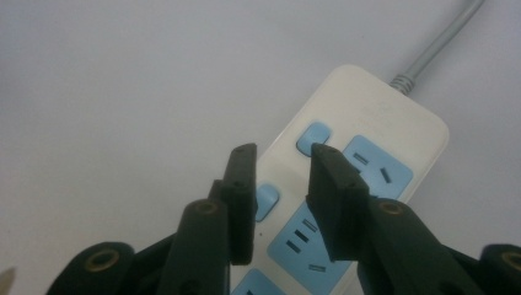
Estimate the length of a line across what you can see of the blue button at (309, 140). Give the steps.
Real span: about 1.9 cm
Endpoints: (300, 150), (326, 125)
Span in pixels = sqrt((326 - 300)^2 + (150 - 125)^2) = 36 px
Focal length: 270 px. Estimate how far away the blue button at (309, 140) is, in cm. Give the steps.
Depth = focal length * real span / span in pixels = 270 * 1.9 / 36 = 14.2 cm
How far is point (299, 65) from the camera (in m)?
0.188
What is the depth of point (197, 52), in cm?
19.7
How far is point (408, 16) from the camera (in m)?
0.191
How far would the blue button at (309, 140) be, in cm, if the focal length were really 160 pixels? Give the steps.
Depth = focal length * real span / span in pixels = 160 * 1.9 / 36 = 8.4 cm
